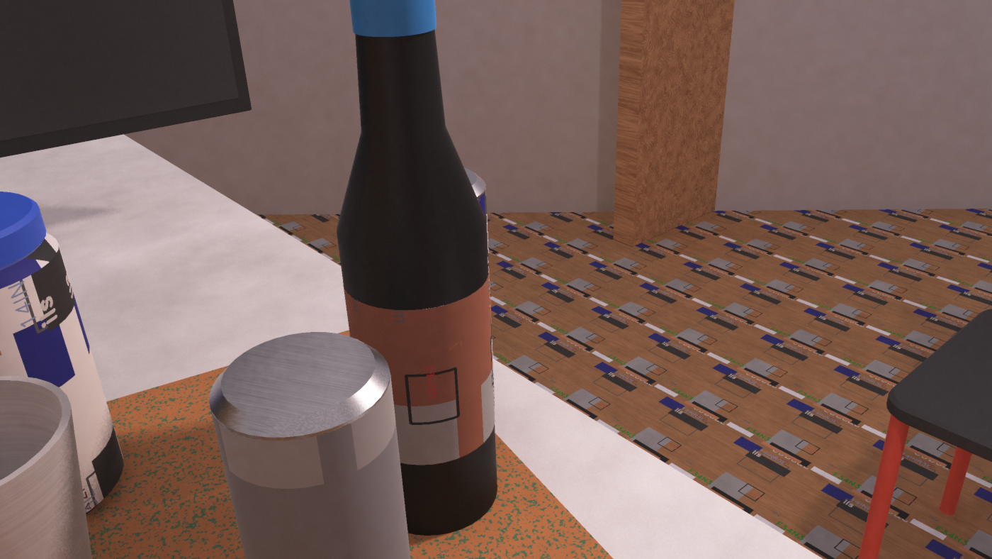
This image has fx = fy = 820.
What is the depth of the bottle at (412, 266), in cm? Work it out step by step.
Actual size ≈ 5.7 cm
Opposite edges: (342, 270), (487, 263)
Apparent size = √((487 − 342)² + (270 − 263)²) = 145 px
Distance from the camera = focal length × actual size / apparent size = 820 × 5.7 / 145 = 32.2 cm
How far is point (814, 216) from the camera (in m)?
2.999
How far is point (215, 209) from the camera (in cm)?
72.7
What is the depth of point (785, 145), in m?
2.948
